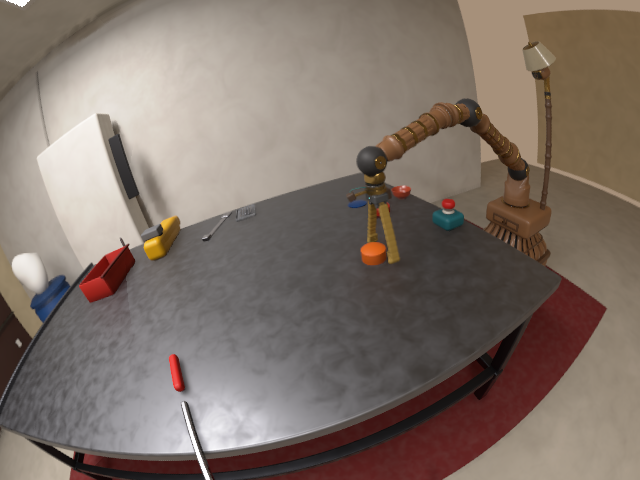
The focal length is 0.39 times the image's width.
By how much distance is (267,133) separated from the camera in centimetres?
226.0

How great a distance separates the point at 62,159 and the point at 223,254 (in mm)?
2124

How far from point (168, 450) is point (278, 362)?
0.38 m

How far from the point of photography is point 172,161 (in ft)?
6.84

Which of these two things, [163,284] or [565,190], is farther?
[565,190]

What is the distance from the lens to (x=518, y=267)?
25.08 inches

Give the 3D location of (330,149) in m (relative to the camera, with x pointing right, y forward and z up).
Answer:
(0.111, 2.505, 0.956)

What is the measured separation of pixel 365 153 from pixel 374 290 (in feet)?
1.35

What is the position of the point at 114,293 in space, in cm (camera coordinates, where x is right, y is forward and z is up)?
(-115.2, 103.6, -30.0)

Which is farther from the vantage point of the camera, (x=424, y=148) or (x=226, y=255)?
(x=424, y=148)

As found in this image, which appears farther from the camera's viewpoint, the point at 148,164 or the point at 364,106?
the point at 364,106

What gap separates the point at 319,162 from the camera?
2534 millimetres

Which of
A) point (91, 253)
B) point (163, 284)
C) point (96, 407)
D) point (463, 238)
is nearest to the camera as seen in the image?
point (96, 407)

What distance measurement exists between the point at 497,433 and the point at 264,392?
47.30 inches

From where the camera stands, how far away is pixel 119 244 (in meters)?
1.87

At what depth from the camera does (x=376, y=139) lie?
2.59m

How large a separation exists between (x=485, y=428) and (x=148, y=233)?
2.15 meters

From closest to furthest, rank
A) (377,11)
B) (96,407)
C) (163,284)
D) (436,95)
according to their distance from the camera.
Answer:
1. (96,407)
2. (163,284)
3. (377,11)
4. (436,95)

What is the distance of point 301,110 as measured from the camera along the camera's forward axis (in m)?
2.25

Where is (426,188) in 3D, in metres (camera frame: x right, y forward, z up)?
(1.416, 3.050, 0.685)

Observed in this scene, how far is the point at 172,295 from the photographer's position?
0.93 meters

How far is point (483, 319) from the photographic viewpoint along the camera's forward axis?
527 millimetres

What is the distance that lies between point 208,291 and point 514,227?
1650 millimetres
